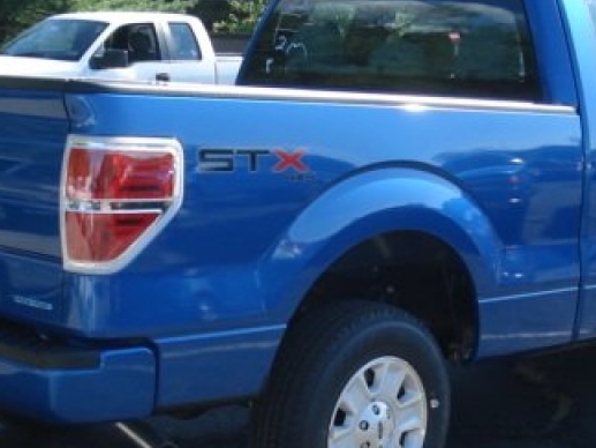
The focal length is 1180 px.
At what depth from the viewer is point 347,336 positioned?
3825 mm

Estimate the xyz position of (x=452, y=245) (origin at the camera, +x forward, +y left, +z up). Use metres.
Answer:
(4.14, -0.54, -0.07)

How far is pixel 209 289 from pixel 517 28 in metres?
2.07

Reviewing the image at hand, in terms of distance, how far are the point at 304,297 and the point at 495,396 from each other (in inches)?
94.8

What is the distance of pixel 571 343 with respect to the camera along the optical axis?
482cm

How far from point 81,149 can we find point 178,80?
11.2 m

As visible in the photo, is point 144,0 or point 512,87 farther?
point 144,0

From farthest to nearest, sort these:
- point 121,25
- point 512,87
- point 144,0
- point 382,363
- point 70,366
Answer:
point 144,0 → point 121,25 → point 512,87 → point 382,363 → point 70,366

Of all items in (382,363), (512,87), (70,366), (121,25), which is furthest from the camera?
(121,25)

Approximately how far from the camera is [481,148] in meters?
4.22

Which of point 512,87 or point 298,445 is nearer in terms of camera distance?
point 298,445

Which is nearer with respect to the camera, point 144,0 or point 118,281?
point 118,281

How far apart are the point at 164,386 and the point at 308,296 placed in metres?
0.86

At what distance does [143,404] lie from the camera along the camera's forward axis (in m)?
3.38

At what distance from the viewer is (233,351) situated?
3.54 meters

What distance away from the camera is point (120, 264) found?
3.25 meters

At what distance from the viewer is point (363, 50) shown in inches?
208

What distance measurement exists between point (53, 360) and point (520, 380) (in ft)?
12.1

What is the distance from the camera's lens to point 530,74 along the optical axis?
4.76 metres

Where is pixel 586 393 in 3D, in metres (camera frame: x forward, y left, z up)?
(6.15, -1.51, -0.89)

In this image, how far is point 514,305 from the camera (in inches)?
175

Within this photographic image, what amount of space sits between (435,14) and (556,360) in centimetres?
265

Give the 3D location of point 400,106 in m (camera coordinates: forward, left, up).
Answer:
(3.98, -0.35, 0.39)
